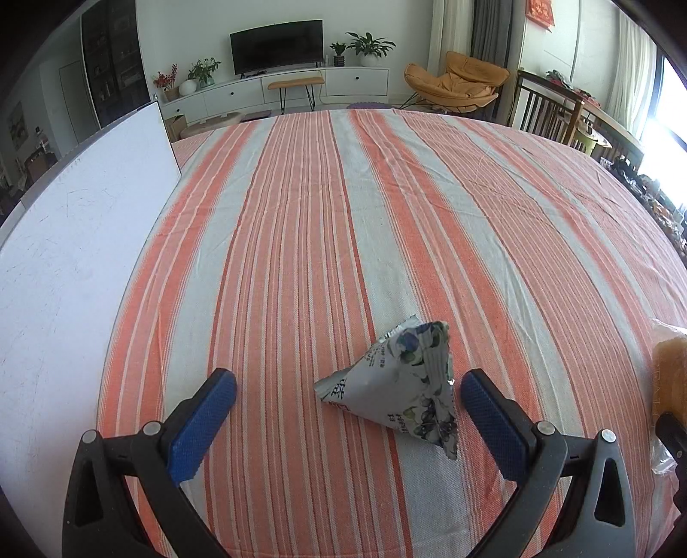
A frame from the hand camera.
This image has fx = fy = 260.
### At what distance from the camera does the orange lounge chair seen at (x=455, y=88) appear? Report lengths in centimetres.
Around 136.4 centimetres

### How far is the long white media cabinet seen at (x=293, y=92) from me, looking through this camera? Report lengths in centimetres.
Around 186.7 centimetres

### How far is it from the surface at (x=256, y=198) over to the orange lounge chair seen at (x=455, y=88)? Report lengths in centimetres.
Around 203.3 centimetres

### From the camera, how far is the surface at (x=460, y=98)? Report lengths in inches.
Around 49.0 inches

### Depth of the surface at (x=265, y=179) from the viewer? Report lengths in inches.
Around 8.4 inches

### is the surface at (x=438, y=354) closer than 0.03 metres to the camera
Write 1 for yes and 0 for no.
0

